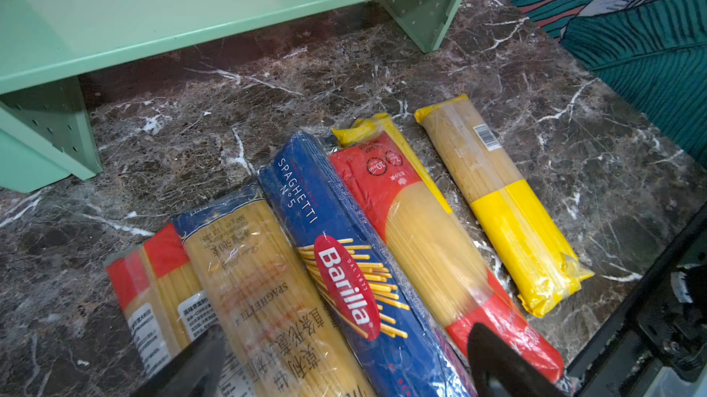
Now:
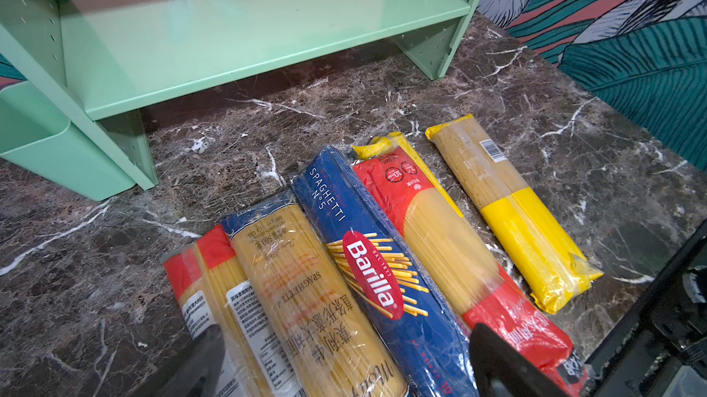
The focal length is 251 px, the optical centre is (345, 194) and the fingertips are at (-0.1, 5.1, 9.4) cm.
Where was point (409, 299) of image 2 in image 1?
[386, 317]
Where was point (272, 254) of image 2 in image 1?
[230, 261]
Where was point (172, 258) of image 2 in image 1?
[116, 263]
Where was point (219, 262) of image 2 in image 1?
[170, 269]
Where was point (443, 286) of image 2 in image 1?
[427, 297]
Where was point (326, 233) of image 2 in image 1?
[296, 236]
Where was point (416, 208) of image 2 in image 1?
[399, 206]
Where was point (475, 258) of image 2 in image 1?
[463, 266]
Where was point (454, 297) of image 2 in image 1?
[438, 309]
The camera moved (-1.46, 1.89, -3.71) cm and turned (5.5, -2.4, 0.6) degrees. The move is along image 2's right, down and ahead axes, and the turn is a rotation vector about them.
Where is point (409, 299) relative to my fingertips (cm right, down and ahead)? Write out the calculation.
Same point in image 1: (386, 317)
Lens distortion: small
With the camera's turn undone = (386, 317) rotated by (-5.5, 2.4, -0.6) degrees = (401, 349)
Parallax in y = 349 - 299 = 50 px
Pixels from centre = 349 - 194 = 155 px
Depth = (focal length * move down - pixels from centre * move ahead) / parallax = (251 * 1.89 - 155 * (-3.71)) / 50 = (474.39 - (-575.05)) / 50 = 1049.44 / 50 = 21.0 cm
Right of the camera ≈ 5.4 cm
Down from the camera ≈ 8.3 cm
Offset = (right, down, depth) - fingertips = (5.4, 8.3, 21.0) - (-0.1, 5.1, 9.4) = (5.5, 3.2, 11.6) cm
Would the fingertips close on that exact spot? no
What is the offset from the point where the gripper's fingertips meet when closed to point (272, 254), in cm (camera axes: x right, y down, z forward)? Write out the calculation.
Same point in image 1: (230, 261)
Lens distortion: small
With the camera's turn undone = (230, 261) rotated by (-5.5, 2.4, -0.6) degrees = (240, 287)
Parallax in y = 287 - 254 = 33 px
Pixels from centre = 287 - 194 = 93 px
Depth = (focal length * move down - pixels from centre * move ahead) / parallax = (251 * 1.89 - 93 * (-3.71)) / 33 = (474.39 - (-345.03)) / 33 = 819.42 / 33 = 24.8 cm
Right of the camera ≈ -7.2 cm
Down from the camera ≈ 5.5 cm
Offset = (right, down, depth) - fingertips = (-7.2, 5.5, 24.8) - (-0.1, 5.1, 9.4) = (-7.1, 0.4, 15.4) cm
Would the fingertips close on that exact spot? no
